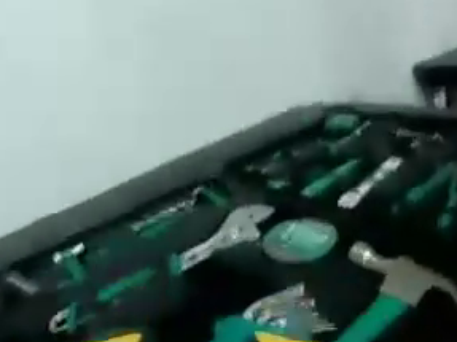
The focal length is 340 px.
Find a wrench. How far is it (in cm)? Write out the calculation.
Position in the image: (225, 233)
Edges: (185, 250), (273, 212)
Size in the image = √((273 - 185)² + (250 - 212)²) = 96 px
Actual size ≈ 8.0 cm
Distance from the camera = focal length · actual size / size in the image = 340 · 8.0 / 96 = 28.3 cm
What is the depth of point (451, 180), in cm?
23.3
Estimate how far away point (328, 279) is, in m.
0.18
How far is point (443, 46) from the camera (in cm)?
116.9
